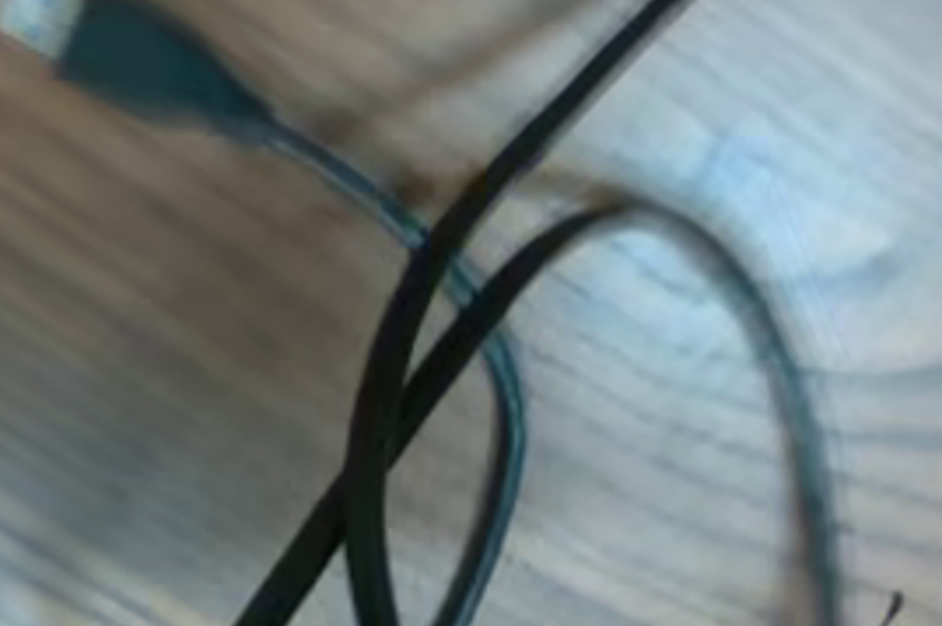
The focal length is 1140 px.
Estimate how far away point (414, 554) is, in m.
0.21
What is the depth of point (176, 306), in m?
0.20
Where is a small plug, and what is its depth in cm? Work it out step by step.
Location: (127, 54)
Edge pixels: (104, 100), (150, 6)
Apparent span = sqrt((150 - 104)^2 + (100 - 6)^2) = 105 px
Physical span ≈ 1.8 cm
Depth = focal length * physical span / apparent span = 1140 * 1.8 / 105 = 19.5 cm
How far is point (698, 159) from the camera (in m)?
0.20
